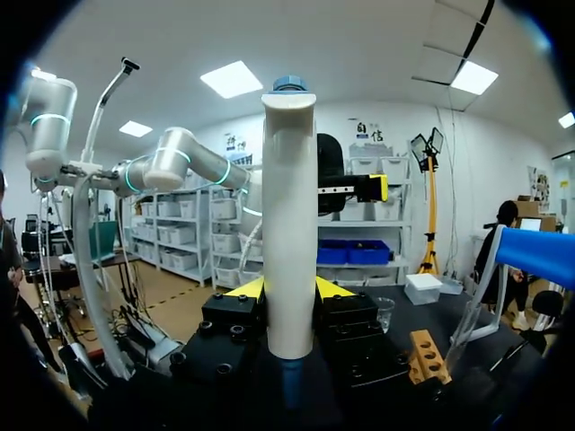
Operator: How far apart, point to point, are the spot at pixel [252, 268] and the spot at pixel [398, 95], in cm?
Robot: 300.3 centimetres
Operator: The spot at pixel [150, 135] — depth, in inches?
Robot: 117.4 inches
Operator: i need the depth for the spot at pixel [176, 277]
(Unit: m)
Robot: 2.443 metres
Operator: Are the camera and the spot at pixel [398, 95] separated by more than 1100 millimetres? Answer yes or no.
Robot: yes
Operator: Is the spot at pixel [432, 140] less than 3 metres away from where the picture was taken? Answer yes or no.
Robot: yes
